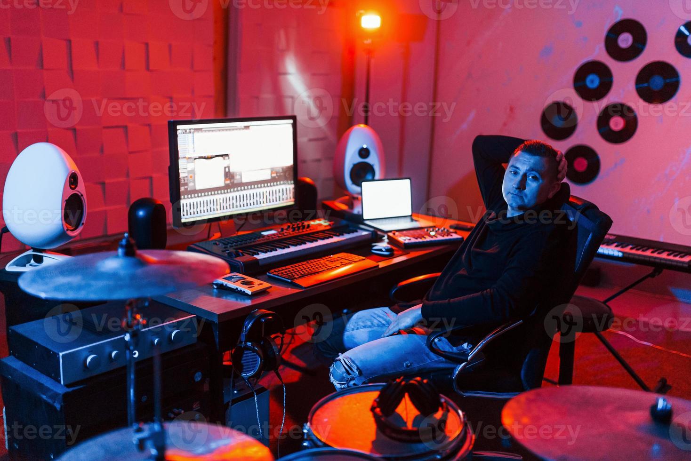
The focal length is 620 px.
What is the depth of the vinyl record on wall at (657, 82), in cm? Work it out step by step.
Edges: (635, 82), (680, 82)
Actual size ≈ 30.3 cm
Size in the image = 680 − 635 = 45 px
Depth = focal length × actual size / size in the image = 620 × 30.3 / 45 = 417.5 cm
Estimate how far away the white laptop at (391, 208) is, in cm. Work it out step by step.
Edges: (363, 221), (419, 222)
Actual size ≈ 30.3 cm
Size in the image = √((419 − 363)² + (222 − 221)²) = 56 px
Depth = focal length × actual size / size in the image = 620 × 30.3 / 56 = 335.5 cm
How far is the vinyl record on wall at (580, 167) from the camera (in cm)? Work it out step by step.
Edges: (582, 144), (582, 185)
Actual size ≈ 29.8 cm
Size in the image = 185 − 144 = 41 px
Depth = focal length × actual size / size in the image = 620 × 29.8 / 41 = 450.6 cm
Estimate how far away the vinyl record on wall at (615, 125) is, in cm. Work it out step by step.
Edges: (596, 123), (638, 123)
Actual size ≈ 29.2 cm
Size in the image = 638 − 596 = 42 px
Depth = focal length × actual size / size in the image = 620 × 29.2 / 42 = 431.0 cm
